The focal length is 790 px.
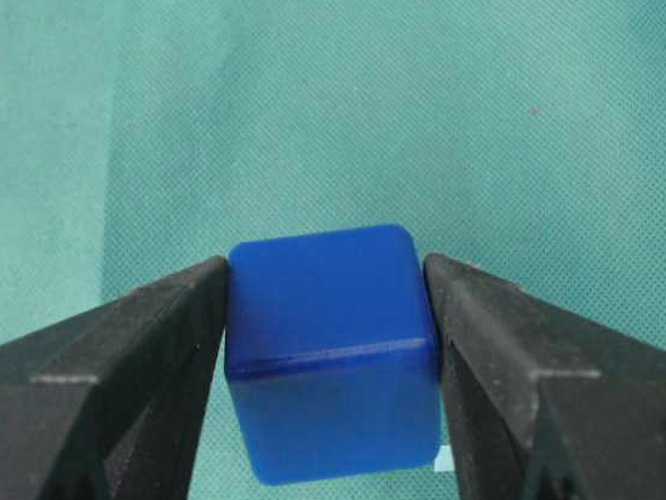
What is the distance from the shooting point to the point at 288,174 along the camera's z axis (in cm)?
23.1

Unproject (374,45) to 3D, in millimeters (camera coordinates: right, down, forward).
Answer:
(13, -62, 237)

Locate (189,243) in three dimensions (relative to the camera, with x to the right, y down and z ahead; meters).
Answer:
(-0.042, -0.002, 0.229)

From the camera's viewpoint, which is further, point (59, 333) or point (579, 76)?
point (579, 76)

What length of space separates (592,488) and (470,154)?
15.9 centimetres

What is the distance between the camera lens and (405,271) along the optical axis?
0.146 metres

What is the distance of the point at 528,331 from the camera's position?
10.7 cm

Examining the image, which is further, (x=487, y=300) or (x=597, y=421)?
(x=487, y=300)

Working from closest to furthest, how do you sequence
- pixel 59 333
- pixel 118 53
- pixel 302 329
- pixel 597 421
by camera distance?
pixel 597 421, pixel 59 333, pixel 302 329, pixel 118 53

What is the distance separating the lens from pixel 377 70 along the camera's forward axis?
235mm

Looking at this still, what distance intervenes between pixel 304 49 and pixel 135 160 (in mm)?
61

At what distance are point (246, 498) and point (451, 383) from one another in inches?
4.01

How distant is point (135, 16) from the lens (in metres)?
0.245

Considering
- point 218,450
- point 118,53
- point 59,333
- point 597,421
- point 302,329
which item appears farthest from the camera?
point 118,53

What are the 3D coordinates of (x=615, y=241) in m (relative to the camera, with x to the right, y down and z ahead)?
(0.079, -0.002, 0.220)

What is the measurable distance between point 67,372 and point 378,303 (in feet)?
0.208

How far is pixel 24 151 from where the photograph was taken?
238 millimetres

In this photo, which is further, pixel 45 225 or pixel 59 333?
pixel 45 225

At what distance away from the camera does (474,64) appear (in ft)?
0.767

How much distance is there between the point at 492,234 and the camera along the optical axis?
223 millimetres

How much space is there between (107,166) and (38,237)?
0.095 feet

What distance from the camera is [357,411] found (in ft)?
0.471

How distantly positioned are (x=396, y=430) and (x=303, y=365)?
1.02 inches
